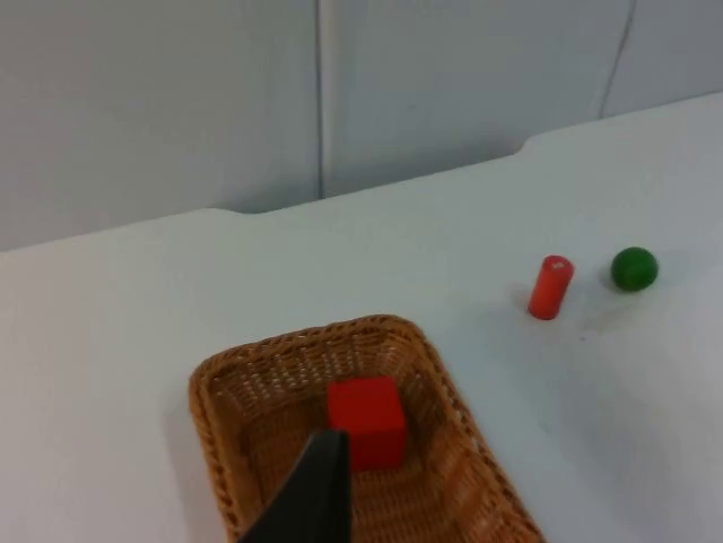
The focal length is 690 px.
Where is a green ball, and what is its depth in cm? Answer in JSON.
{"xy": [634, 268], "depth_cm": 67.5}
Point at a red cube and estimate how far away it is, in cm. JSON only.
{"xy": [367, 421], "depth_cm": 48.9}
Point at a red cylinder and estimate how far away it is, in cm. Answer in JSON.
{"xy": [550, 287], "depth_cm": 63.6}
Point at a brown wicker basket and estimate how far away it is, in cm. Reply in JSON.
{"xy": [305, 339], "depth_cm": 54.4}
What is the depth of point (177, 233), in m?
0.730
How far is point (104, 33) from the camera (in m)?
0.587
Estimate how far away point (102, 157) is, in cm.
67.0
